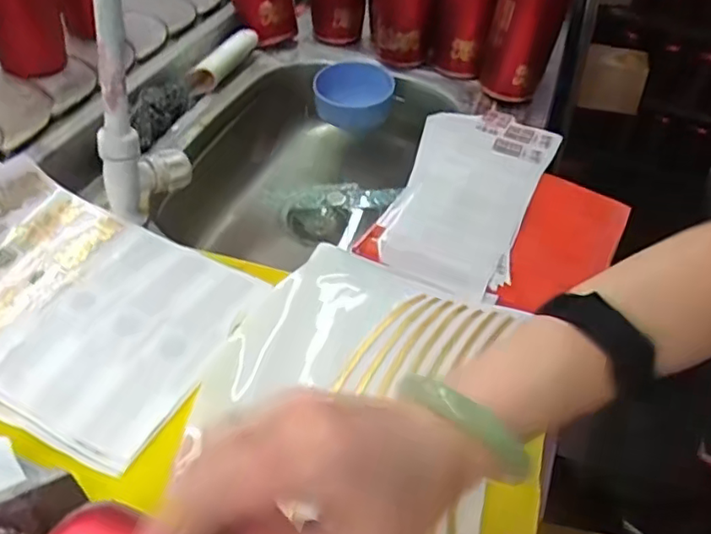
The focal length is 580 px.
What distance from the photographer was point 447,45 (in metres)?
0.796

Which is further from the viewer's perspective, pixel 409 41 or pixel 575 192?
pixel 409 41

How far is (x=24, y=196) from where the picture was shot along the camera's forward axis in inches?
21.78

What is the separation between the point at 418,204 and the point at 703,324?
324 mm

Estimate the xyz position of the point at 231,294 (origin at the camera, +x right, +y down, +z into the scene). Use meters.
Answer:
(-0.105, 0.023, 0.494)

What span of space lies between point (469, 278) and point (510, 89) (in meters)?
0.365

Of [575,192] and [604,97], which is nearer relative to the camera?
[575,192]

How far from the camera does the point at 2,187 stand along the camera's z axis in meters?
0.543

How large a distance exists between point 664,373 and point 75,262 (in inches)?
18.48

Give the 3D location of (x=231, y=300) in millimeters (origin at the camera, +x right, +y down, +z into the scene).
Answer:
(-105, 28, 491)

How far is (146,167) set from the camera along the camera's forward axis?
560mm

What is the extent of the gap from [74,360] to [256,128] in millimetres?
599

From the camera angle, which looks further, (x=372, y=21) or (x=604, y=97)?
(x=604, y=97)

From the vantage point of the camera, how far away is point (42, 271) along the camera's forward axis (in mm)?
512

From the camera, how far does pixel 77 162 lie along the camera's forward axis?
620 mm

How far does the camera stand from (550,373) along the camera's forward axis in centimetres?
29.2

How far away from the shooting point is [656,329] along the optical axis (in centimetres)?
30.5

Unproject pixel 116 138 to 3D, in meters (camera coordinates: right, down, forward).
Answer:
(-0.210, -0.113, 0.512)

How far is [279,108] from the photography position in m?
0.927

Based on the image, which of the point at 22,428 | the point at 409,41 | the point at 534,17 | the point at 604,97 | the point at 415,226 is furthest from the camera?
the point at 604,97

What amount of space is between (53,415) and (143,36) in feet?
1.881

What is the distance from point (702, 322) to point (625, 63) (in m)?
0.823

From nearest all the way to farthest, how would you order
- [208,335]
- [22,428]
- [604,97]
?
1. [22,428]
2. [208,335]
3. [604,97]
